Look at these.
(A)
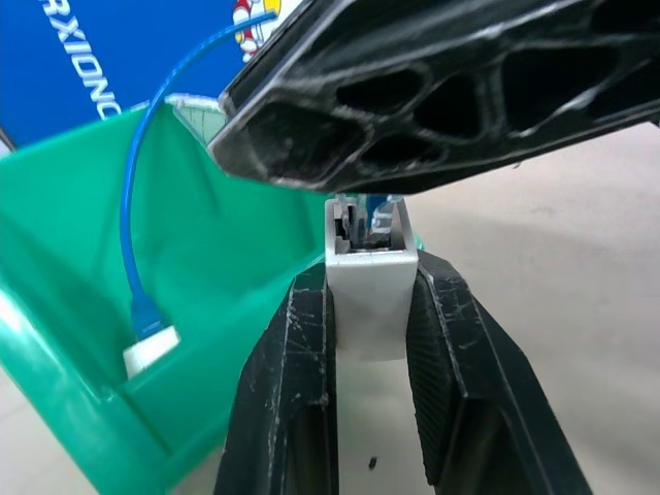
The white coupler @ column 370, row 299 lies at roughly eight centimetres from the camera.
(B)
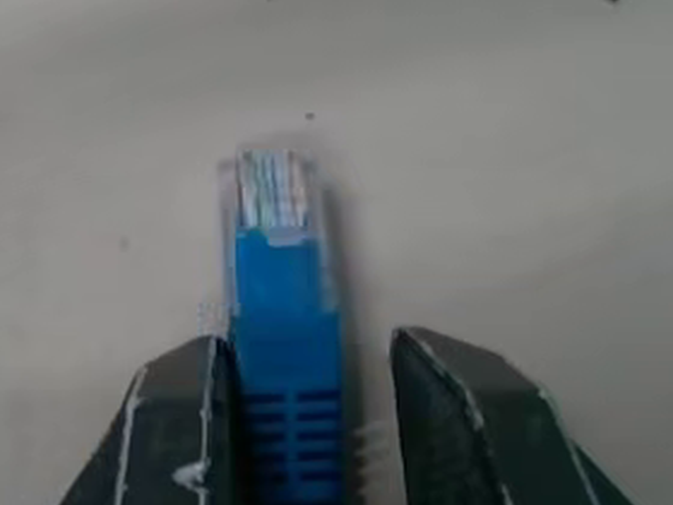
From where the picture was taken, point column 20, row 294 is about ten centimetres away.
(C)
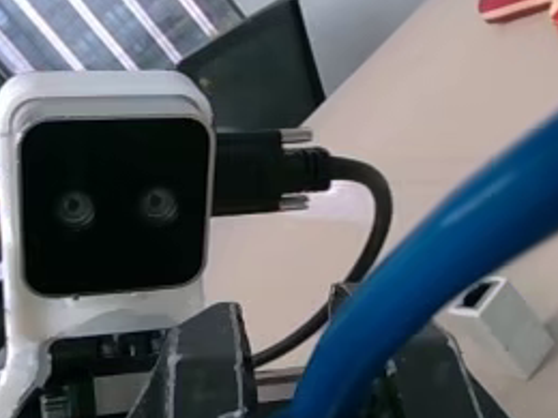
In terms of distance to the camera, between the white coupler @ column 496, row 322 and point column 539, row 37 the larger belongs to point column 539, row 37.
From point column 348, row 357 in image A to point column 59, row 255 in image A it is sixteen centimetres.
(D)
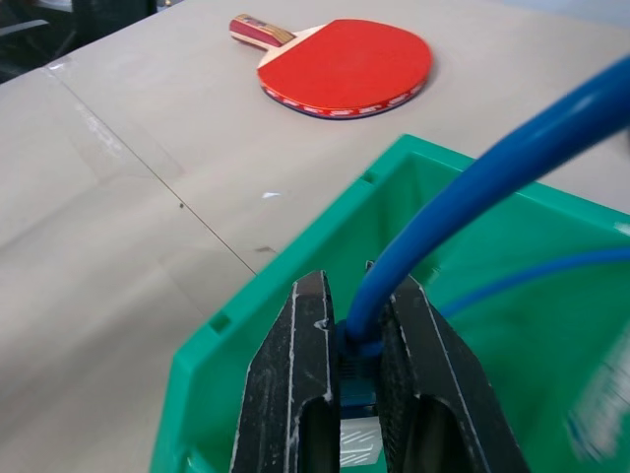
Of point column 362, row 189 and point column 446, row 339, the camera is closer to point column 446, row 339.
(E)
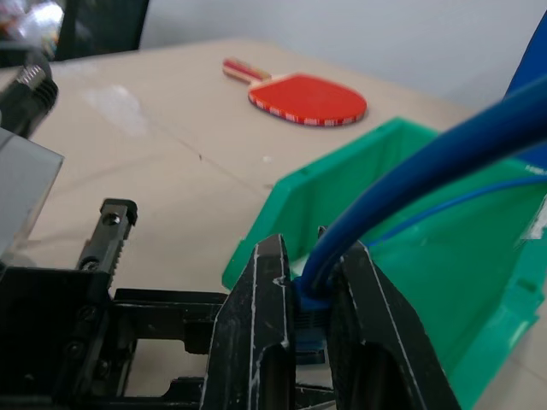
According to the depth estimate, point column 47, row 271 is eleven centimetres from the camera.
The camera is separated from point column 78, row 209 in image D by thirty-three centimetres.
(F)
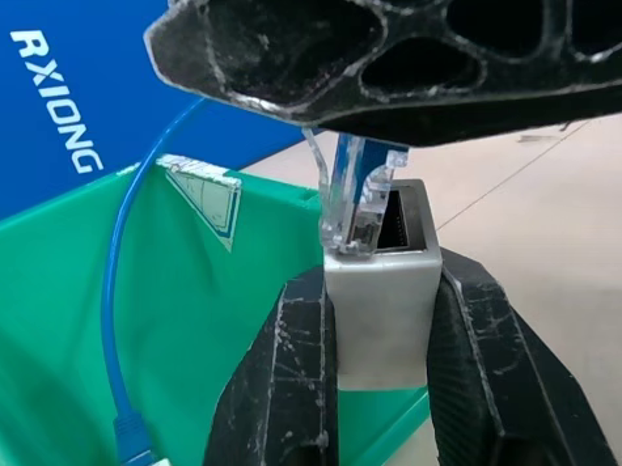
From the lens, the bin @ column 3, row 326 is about nineteen centimetres away.
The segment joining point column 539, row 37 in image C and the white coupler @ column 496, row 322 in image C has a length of thirty-five centimetres.
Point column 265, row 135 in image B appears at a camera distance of eleven centimetres.
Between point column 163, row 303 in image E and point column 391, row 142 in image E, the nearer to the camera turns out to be point column 163, row 303 in image E.
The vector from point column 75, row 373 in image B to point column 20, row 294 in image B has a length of one centimetre.
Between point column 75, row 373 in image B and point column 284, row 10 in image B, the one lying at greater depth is point column 284, row 10 in image B.
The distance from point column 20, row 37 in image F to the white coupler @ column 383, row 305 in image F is thirty-three centimetres.
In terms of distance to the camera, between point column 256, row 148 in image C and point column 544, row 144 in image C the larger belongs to point column 256, row 148 in image C.
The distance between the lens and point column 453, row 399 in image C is seven centimetres.
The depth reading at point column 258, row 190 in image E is thirty-one centimetres.
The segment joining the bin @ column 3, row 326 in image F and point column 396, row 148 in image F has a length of eighteen centimetres.
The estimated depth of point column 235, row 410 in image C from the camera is seven centimetres.
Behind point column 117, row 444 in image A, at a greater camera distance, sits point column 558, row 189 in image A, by fourteen centimetres.
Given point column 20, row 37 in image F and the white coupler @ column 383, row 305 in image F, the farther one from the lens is point column 20, row 37 in image F.
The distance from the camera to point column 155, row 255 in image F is twenty-two centimetres.
